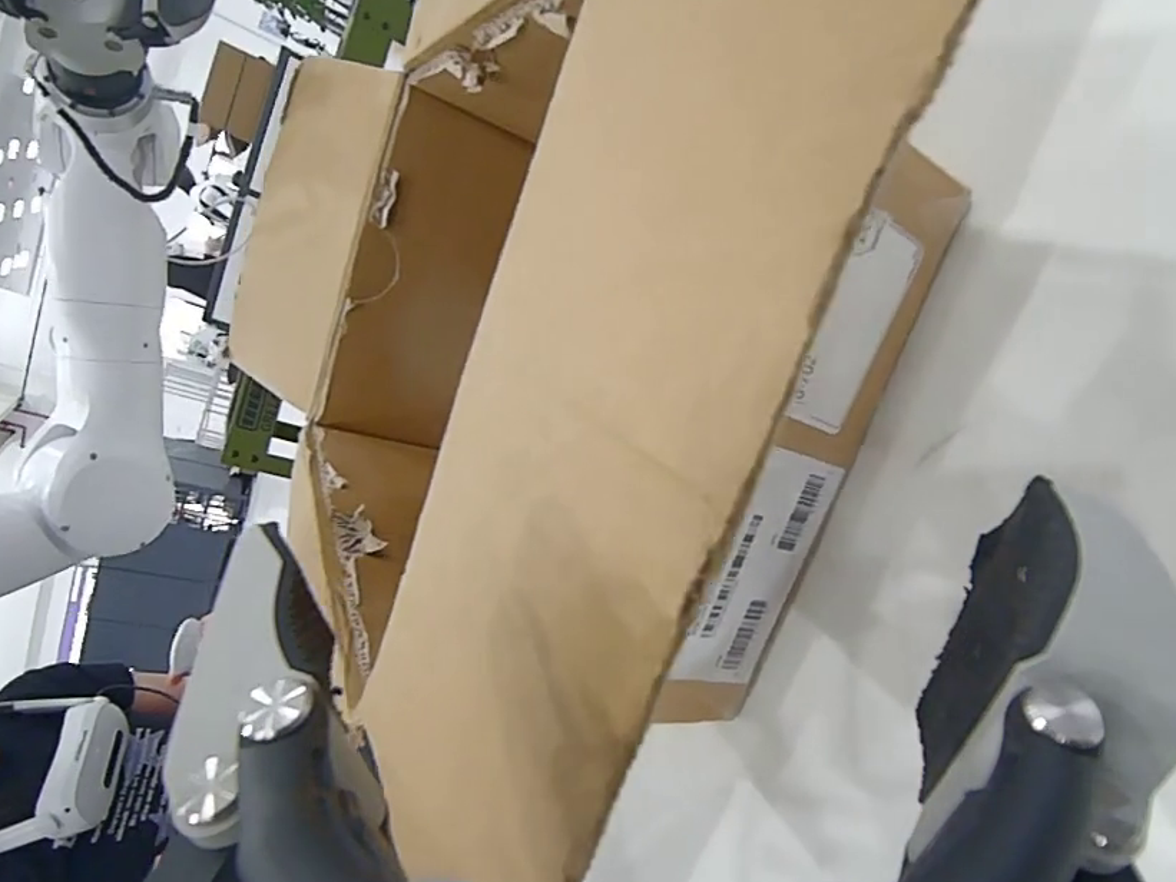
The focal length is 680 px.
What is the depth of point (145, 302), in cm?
56.4
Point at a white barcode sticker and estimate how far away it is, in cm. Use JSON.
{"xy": [775, 563], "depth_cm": 27.3}
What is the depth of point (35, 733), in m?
0.763
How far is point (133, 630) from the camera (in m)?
4.275
